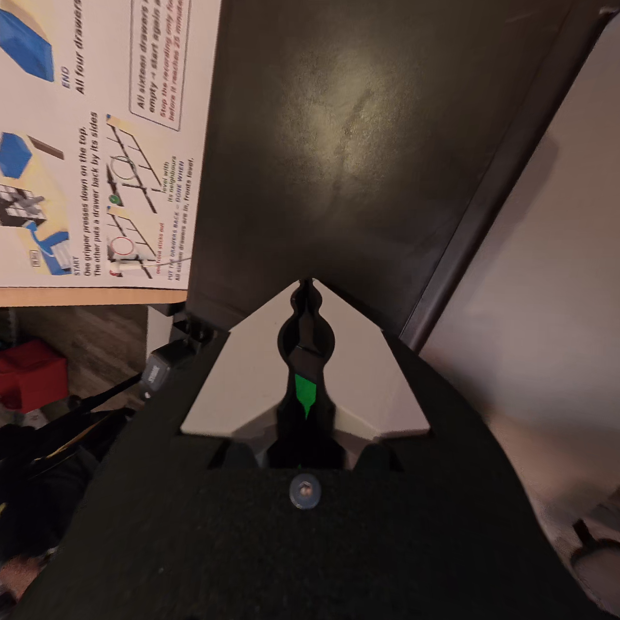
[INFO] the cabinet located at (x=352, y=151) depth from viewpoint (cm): 12.6
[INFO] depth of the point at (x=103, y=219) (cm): 21.4
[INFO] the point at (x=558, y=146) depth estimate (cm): 25.5
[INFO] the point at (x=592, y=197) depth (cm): 25.7
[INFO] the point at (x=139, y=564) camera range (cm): 4.1
